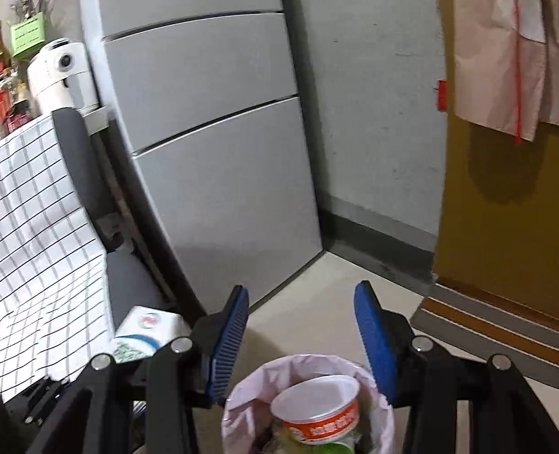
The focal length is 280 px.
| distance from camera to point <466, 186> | 52.1 cm. |
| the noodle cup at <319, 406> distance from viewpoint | 34.5 cm. |
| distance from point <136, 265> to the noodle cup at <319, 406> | 37.2 cm. |
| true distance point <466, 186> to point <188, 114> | 64.1 cm. |
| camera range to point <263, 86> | 65.9 cm. |
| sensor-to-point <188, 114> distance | 56.1 cm. |
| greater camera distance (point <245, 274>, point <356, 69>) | Point <245, 274>. |
